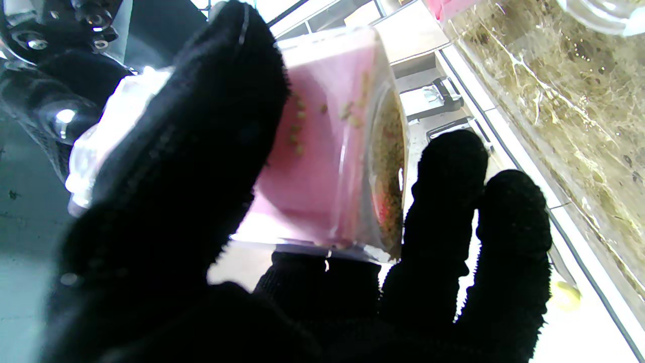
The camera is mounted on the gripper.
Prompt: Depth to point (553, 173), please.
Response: 16.5 in

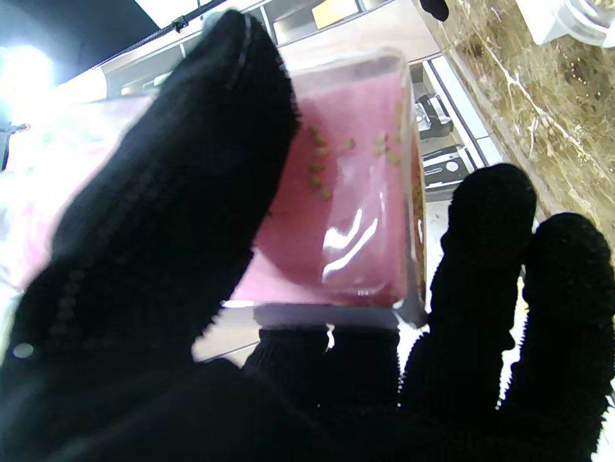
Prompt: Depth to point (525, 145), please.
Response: 16.0 in

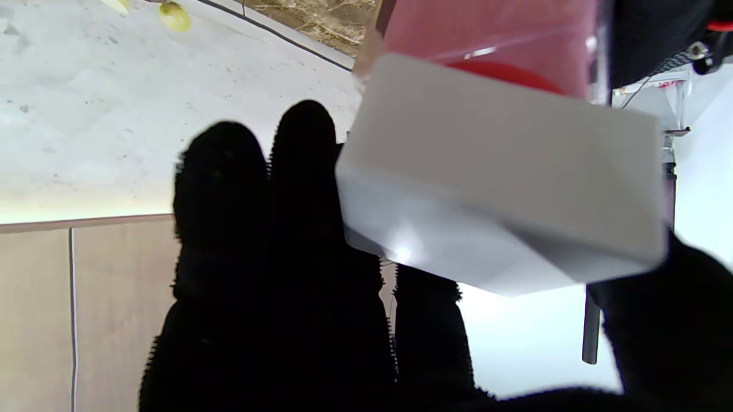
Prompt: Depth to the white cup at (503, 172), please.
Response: 2.6 in

